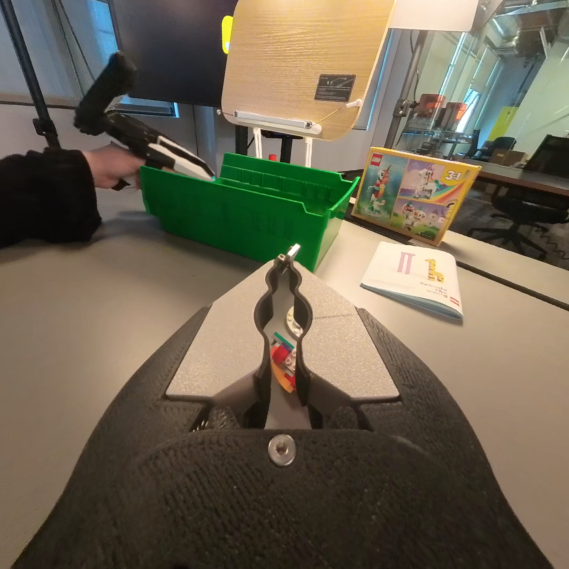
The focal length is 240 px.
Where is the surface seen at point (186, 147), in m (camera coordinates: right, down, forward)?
(-1.065, -1.494, 2.603)

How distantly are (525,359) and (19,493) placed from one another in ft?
1.375

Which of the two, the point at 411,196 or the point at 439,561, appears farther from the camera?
the point at 411,196

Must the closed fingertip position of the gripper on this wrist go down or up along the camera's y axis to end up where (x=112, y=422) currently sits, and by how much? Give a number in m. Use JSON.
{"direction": "down", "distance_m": 0.048}

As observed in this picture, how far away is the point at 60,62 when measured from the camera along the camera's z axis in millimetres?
1798

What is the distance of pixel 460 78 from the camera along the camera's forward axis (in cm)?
471.8

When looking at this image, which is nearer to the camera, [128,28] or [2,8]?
[2,8]

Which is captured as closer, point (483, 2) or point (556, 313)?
point (556, 313)

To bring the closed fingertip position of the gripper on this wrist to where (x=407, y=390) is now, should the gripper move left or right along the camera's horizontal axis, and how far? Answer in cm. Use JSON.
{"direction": "right", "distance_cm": 3.4}

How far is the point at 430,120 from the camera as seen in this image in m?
4.643

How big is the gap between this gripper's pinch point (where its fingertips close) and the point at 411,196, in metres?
0.423

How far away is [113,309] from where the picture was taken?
250 millimetres

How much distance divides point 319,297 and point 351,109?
454 millimetres

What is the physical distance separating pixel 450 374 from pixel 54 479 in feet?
1.000

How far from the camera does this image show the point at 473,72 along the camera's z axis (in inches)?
185.41

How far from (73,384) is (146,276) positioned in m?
0.145

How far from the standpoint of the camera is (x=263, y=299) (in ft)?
0.331

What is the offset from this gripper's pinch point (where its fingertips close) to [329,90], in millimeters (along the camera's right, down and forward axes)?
(81, -336, 278)

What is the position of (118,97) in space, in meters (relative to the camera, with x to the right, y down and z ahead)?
(-0.228, -0.257, 0.327)

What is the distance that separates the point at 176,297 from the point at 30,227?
0.241 meters

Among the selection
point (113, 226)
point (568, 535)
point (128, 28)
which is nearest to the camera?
point (568, 535)

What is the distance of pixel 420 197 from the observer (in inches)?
17.78

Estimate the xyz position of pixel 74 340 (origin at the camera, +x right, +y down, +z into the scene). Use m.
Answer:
(-0.188, 0.050, 0.214)

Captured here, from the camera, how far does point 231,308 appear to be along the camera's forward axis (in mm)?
96

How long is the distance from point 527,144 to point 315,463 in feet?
20.825

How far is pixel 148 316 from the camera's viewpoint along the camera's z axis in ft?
0.809

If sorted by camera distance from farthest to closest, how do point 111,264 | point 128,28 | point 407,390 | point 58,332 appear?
point 128,28, point 111,264, point 58,332, point 407,390
